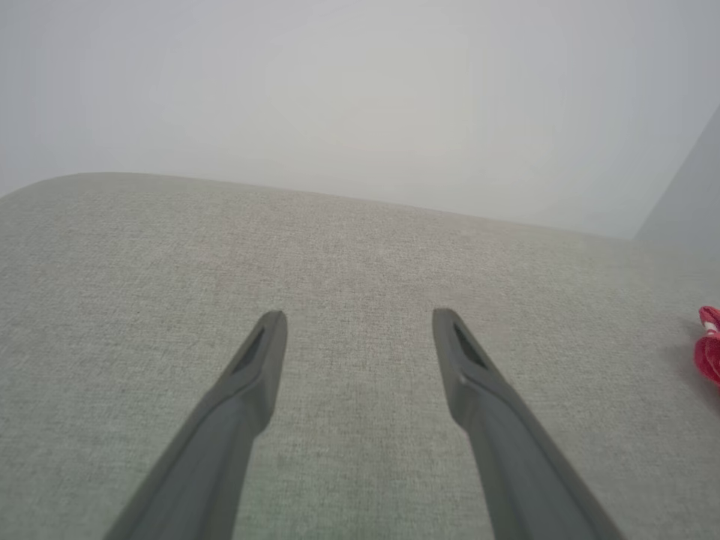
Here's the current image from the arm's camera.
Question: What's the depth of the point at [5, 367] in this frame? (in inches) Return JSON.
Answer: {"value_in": 7.3}

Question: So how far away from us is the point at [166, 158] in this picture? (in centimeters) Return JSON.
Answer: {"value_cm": 57.6}

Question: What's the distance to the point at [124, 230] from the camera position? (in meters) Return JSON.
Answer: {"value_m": 0.296}

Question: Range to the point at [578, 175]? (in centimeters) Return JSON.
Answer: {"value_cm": 59.9}

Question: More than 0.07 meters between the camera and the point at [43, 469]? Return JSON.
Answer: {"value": true}

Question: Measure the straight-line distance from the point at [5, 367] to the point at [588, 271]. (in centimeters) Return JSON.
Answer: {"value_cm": 41.8}

